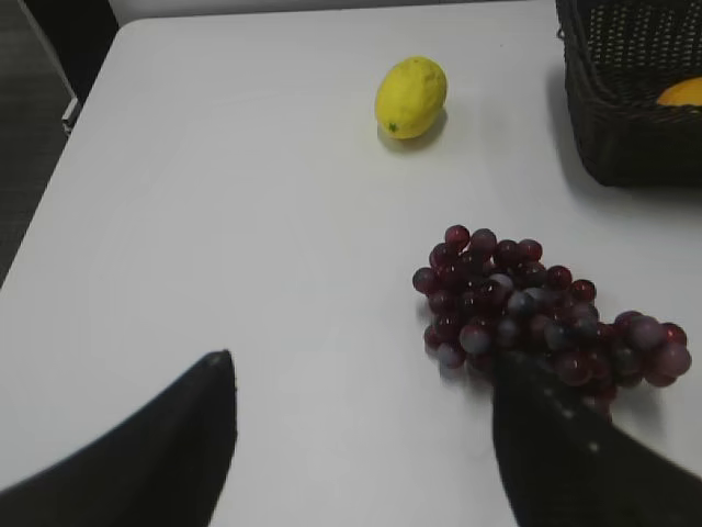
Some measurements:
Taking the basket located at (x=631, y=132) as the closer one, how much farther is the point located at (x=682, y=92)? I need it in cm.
Approx. 5.9 centimetres.
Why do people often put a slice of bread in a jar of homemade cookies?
The cookies take up moisture from the bread, which helps them stay soft.
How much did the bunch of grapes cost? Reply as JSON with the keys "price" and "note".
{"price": null, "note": "The photo doesn't show what the grapes cost, so I can't tell."}
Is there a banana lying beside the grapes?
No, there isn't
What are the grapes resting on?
A white tabletop
